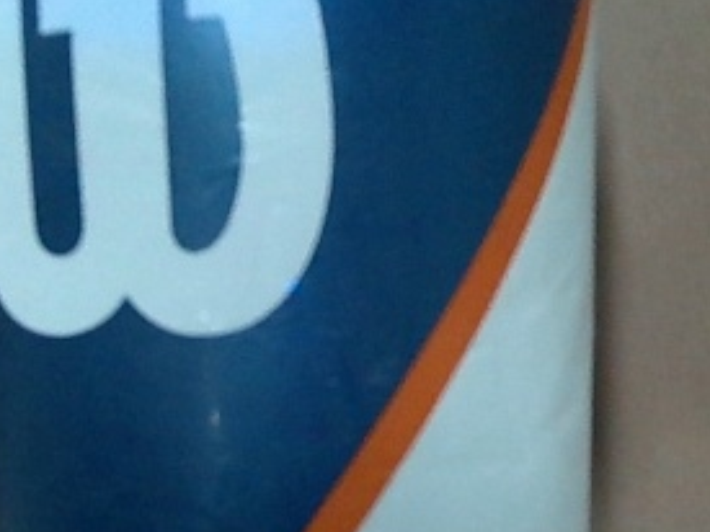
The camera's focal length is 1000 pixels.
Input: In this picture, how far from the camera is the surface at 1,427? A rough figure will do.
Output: The depth is 10 cm.
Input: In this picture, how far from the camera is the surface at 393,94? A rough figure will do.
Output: The depth is 9 cm.
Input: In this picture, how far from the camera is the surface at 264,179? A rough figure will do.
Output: The depth is 9 cm.
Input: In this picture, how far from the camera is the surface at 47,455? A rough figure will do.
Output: The depth is 10 cm.
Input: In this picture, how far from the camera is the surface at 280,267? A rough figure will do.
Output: The depth is 9 cm.
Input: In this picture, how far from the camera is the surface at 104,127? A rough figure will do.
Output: The depth is 9 cm.
